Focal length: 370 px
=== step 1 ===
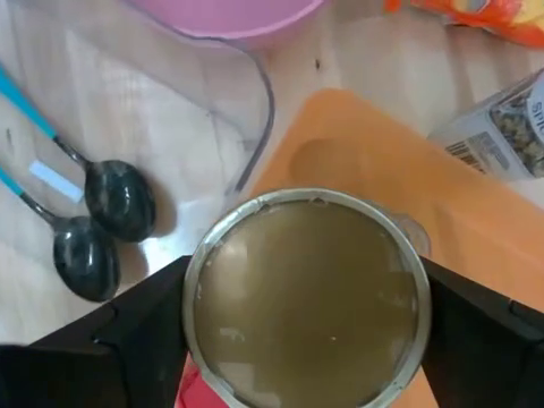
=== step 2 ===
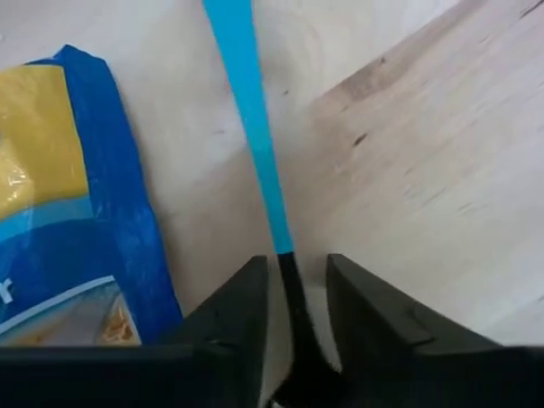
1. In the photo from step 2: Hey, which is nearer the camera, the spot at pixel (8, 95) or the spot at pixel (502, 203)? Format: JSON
{"value": "spot at pixel (8, 95)"}
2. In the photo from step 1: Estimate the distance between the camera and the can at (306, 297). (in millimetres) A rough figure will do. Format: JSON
{"value_mm": 88}
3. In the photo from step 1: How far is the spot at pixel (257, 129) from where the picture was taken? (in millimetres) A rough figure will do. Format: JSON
{"value_mm": 248}
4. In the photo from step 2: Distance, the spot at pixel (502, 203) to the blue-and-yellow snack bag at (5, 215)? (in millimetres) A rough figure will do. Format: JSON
{"value_mm": 121}
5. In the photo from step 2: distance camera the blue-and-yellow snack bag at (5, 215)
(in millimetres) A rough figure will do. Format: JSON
{"value_mm": 74}
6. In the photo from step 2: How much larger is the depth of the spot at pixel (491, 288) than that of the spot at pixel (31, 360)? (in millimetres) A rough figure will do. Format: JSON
{"value_mm": 68}
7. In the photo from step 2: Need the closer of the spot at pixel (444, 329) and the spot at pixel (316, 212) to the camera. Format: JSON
{"value": "spot at pixel (444, 329)"}
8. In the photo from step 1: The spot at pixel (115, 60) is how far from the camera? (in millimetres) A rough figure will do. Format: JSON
{"value_mm": 249}
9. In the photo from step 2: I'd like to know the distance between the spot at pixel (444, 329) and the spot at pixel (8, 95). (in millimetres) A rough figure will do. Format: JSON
{"value_mm": 100}
